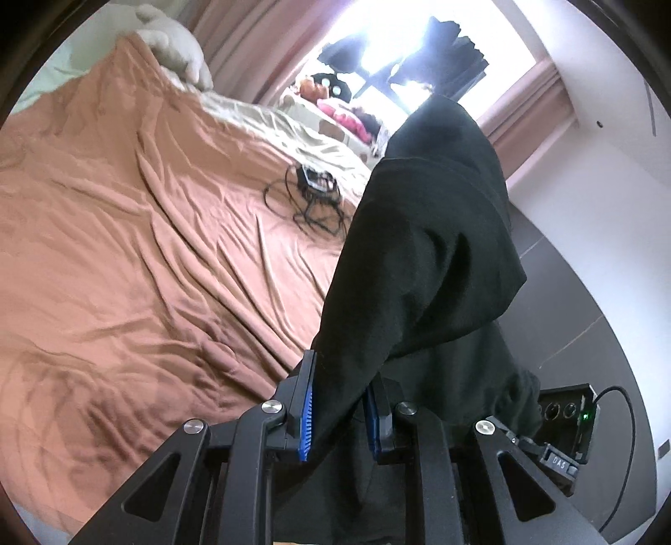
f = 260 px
- point 141,195 camera range: 38 centimeters
- 3D distance between the large black fabric garment at 424,260 and point 141,195: 54 centimeters
- dist the rumpled rust-brown cover at 139,252 to point 315,251: 45 centimeters
- extra camera distance the rumpled rust-brown cover at 139,252 compared to the large black fabric garment at 424,260: 22 centimeters
- point 255,141 depth value: 71 centimeters
- point 157,136 depth: 46 centimeters
